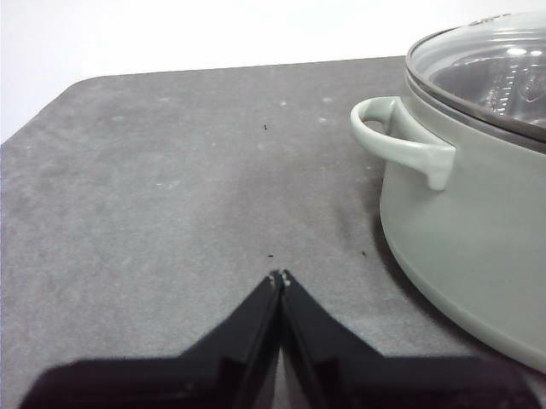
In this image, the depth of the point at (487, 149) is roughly 176 mm.
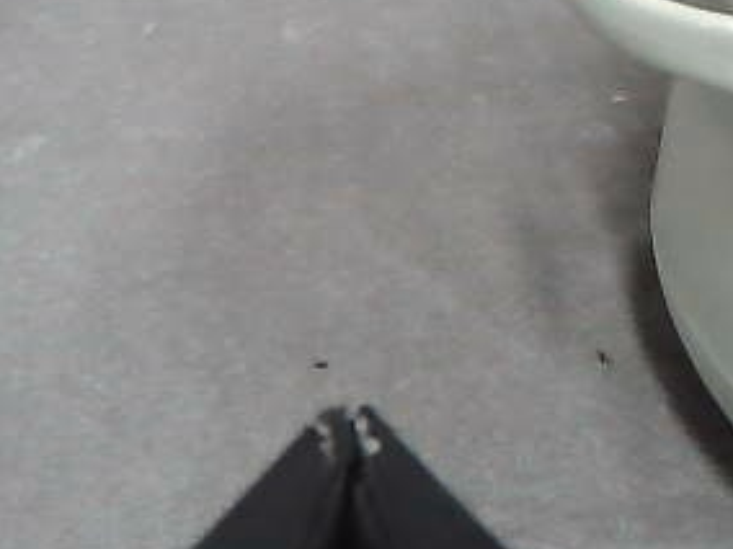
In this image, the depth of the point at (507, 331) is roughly 322 mm.
